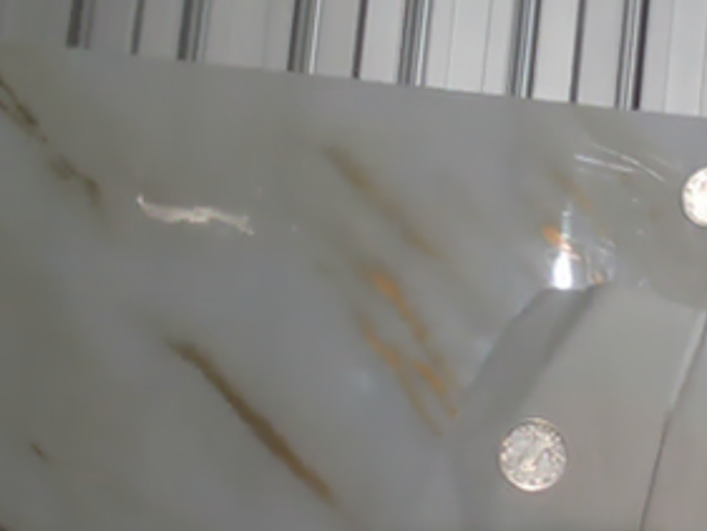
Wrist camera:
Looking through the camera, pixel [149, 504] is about 0.460m away.
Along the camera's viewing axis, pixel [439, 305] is 0.456m out.
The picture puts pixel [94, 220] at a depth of 0.481m.
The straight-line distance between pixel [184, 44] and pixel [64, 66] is 0.049m.
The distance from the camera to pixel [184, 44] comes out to 0.490m.
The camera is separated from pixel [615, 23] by 0.465m.
